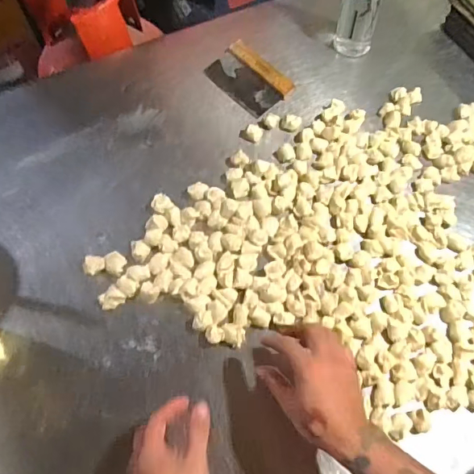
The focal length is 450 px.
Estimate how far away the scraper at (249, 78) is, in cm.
80.7
